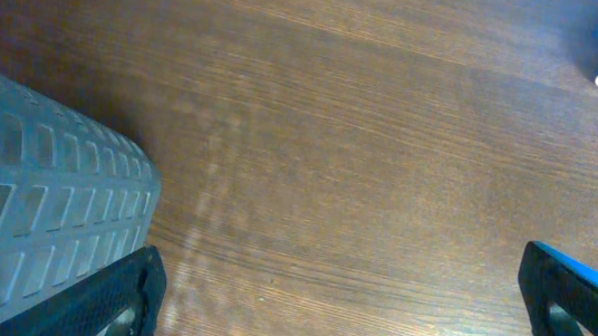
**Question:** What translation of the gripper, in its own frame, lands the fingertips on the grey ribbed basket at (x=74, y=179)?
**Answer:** 0.169 metres to the left, 0.051 metres down, 0.118 metres forward.

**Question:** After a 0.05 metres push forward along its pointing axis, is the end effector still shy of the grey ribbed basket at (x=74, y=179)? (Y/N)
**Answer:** Y.

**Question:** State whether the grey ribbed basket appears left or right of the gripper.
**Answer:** left

